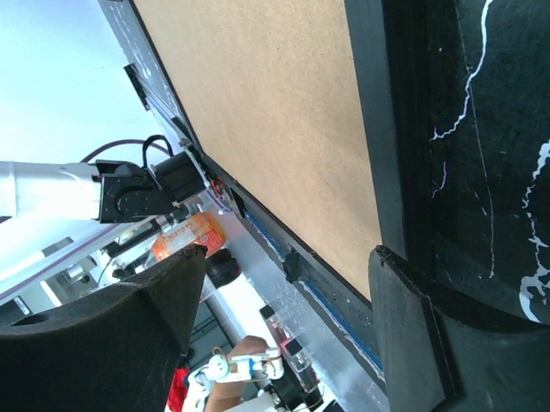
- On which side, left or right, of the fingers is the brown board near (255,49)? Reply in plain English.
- Easy: left.
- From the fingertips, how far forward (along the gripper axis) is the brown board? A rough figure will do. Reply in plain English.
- Something like 0.09 metres.
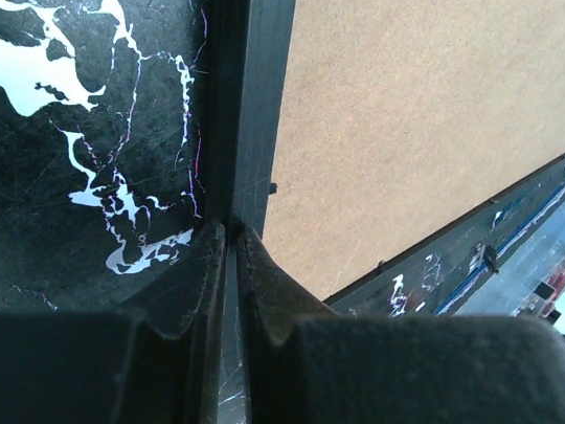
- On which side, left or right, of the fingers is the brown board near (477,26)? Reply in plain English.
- Easy: right.
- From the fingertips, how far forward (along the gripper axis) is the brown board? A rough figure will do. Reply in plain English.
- Something like 0.08 metres.
